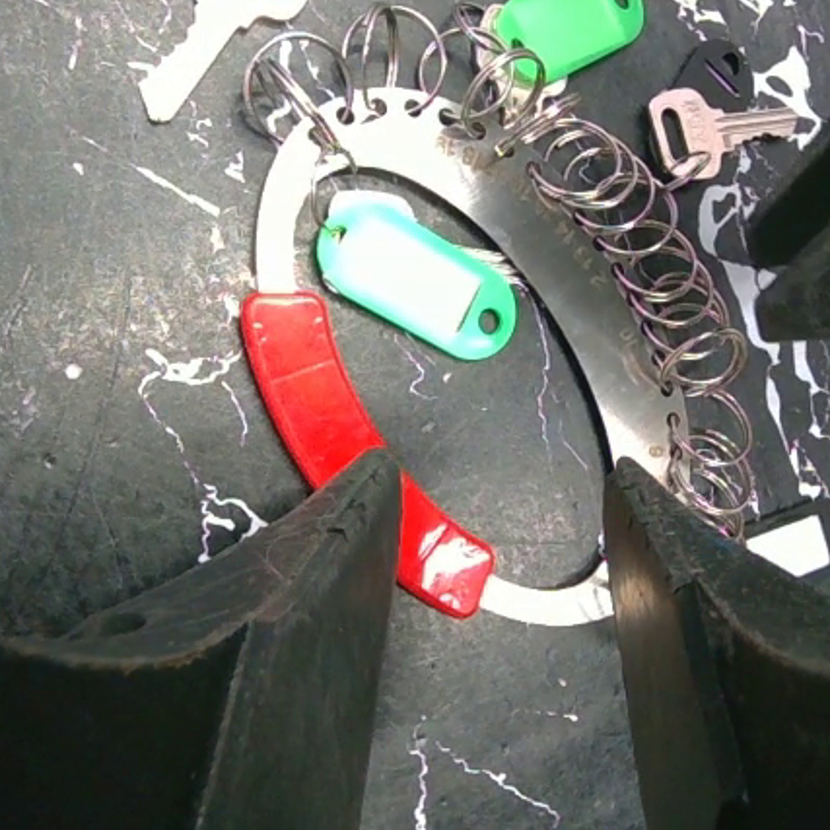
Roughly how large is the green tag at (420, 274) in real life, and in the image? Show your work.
Actual size ~ 4.7 cm
Edges: (330, 223), (514, 328)
Size in the image = sqrt((514 - 330)**2 + (328 - 223)**2) = 212 px
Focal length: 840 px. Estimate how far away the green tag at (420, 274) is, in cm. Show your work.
Depth = focal length * actual size / size in the image = 840 * 4.7 / 212 = 18.6 cm
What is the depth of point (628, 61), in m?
0.221
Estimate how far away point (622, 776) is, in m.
0.200
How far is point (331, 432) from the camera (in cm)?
17.5
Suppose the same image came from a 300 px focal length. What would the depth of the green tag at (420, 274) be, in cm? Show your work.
Depth = focal length * actual size / size in the image = 300 * 4.7 / 212 = 6.7 cm
